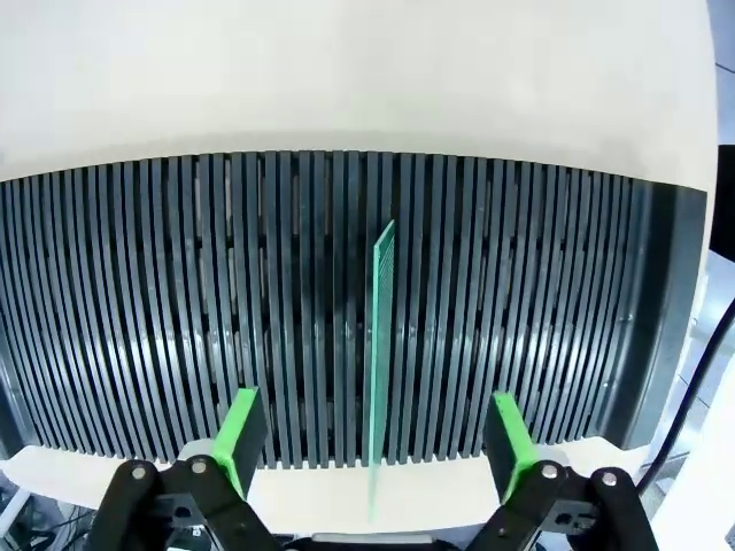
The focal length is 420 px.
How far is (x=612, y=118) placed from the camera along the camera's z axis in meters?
0.212

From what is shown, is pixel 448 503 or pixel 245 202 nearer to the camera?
pixel 245 202

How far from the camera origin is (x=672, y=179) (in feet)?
0.747

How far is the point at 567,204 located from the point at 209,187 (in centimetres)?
18.5

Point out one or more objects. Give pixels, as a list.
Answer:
- thin flat green rectangular BCB (380, 332)

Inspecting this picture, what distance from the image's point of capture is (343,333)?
0.207m

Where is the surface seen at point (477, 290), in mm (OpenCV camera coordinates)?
(57, 2, 209)

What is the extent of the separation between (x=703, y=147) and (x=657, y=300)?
140 millimetres

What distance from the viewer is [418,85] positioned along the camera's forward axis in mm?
198

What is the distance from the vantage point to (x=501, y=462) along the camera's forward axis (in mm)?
110

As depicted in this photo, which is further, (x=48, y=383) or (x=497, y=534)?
(x=48, y=383)

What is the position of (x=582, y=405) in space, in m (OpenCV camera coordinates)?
(0.144, 0.079, 0.240)

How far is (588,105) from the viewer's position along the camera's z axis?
0.684 ft

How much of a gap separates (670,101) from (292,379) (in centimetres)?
31.1

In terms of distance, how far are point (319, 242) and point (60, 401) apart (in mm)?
196

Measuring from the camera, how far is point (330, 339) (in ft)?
0.693

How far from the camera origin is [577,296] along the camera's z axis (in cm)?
21.9
